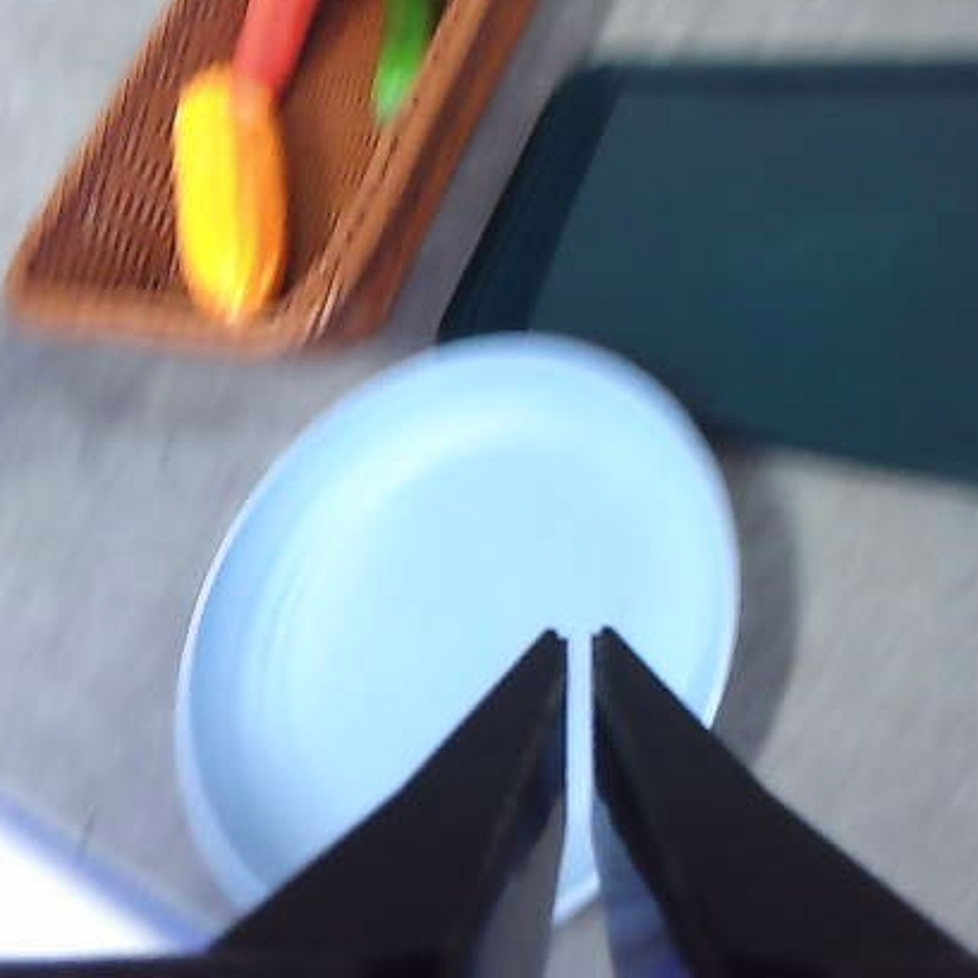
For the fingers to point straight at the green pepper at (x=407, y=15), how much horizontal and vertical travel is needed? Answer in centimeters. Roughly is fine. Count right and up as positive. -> [-7, 6]
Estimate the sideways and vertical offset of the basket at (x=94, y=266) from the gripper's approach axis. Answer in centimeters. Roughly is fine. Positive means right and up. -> [-22, -5]
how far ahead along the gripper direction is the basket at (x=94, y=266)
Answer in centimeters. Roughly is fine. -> 38
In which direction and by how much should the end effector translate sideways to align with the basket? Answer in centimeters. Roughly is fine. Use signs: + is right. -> -22
